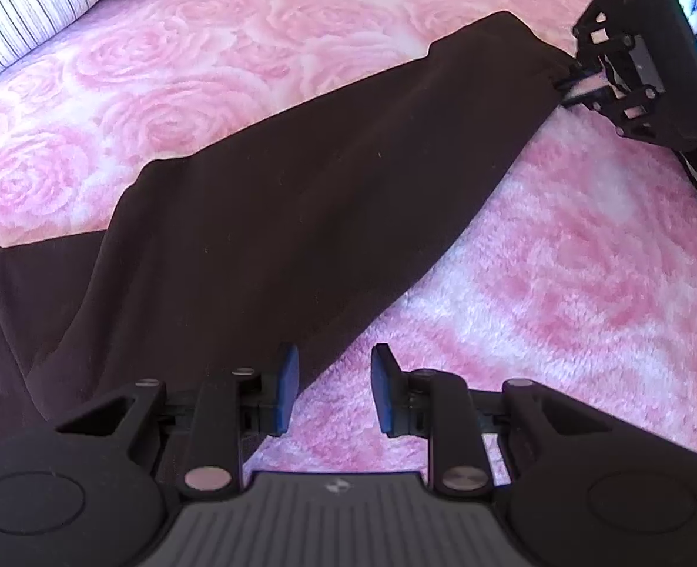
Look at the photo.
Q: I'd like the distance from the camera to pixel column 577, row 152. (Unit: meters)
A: About 0.289 meters from the camera.
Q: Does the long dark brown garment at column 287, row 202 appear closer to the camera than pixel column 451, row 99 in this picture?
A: yes
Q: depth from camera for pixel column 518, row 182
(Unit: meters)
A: Approximately 0.273 meters.
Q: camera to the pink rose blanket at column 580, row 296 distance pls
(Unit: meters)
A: It's 0.231 meters away.
